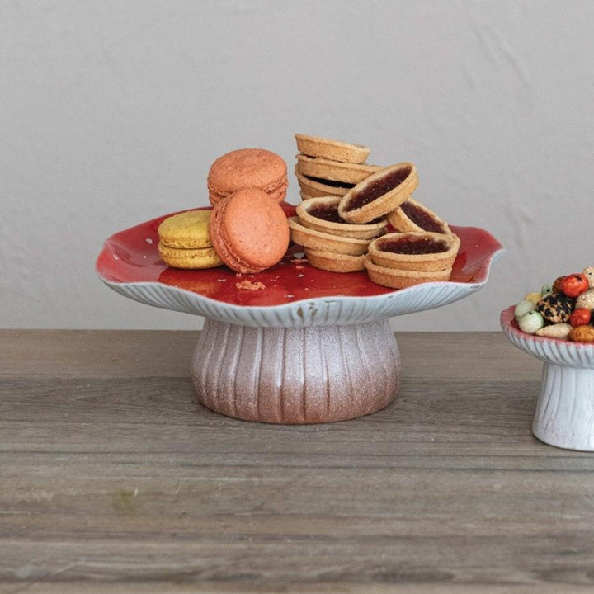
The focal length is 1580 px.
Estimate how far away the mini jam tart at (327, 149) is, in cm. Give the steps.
Opposite edges: (295, 143), (369, 155)
True span ≈ 4.5 cm
Apparent span = √((369 − 295)² + (155 − 143)²) = 75 px
Distance = focal length × true span / apparent span = 1580 × 4.5 / 75 = 94.8 cm
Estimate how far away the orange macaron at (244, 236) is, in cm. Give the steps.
Opposite edges: (250, 188), (250, 273)
True span ≈ 4.9 cm
Apparent span = 273 − 188 = 85 px
Distance = focal length × true span / apparent span = 1580 × 4.9 / 85 = 91.1 cm
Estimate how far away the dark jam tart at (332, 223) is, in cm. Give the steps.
Opposite edges: (296, 207), (387, 226)
True span ≈ 5.5 cm
Apparent span = √((387 − 296)² + (226 − 207)²) = 93 px
Distance = focal length × true span / apparent span = 1580 × 5.5 / 93 = 93.4 cm
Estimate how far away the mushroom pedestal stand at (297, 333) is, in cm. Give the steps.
Opposite edges: (95, 266), (489, 277)
True span ≈ 22.6 cm
Apparent span = √((489 − 95)² + (277 − 266)²) = 394 px
Distance = focal length × true span / apparent span = 1580 × 22.6 / 394 = 90.6 cm
